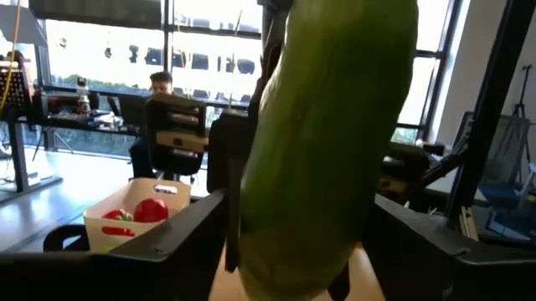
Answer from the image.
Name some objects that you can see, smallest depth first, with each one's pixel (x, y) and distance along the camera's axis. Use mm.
1. black office chair: [176, 124], 172 mm
2. red tomato: [118, 214], 486 mm
3. black desk: [23, 186], 2490 mm
4. gray mesh chair: [498, 181], 2618 mm
5. black tripod: [519, 108], 2868 mm

